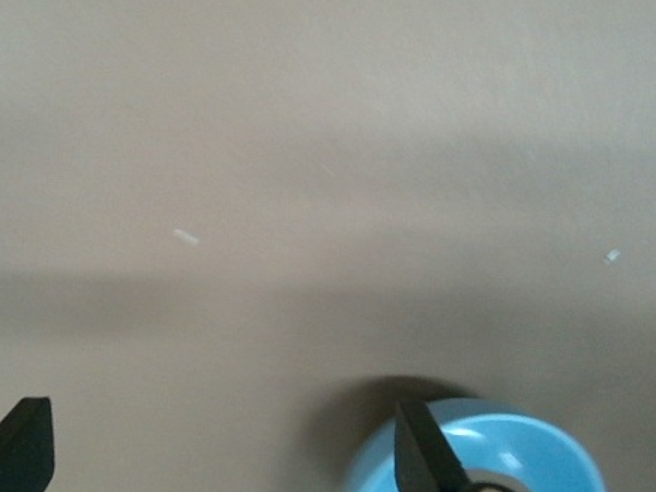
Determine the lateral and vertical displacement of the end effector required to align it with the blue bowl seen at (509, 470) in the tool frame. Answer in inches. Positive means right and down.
(5.5, 3.3)
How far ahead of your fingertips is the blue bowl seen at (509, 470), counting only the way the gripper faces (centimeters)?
13.0
